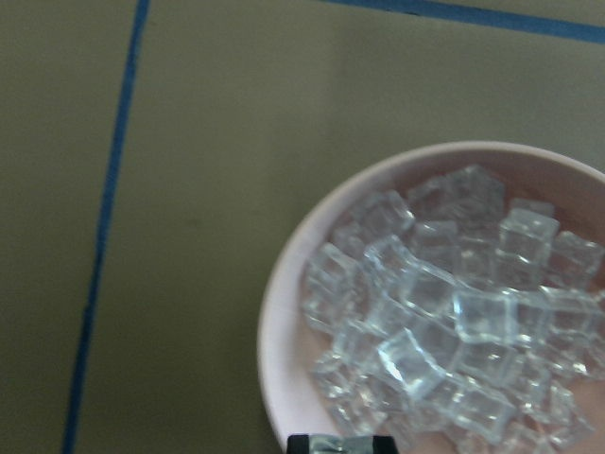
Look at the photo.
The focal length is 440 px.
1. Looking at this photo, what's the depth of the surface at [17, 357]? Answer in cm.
roughly 35.3 cm
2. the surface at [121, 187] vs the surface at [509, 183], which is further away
the surface at [121, 187]
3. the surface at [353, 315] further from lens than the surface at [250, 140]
no
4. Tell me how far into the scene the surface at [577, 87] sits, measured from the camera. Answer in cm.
roughly 27.6 cm
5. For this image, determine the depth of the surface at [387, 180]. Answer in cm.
roughly 22.0 cm
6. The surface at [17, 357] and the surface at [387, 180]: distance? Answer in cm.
roughly 33.1 cm
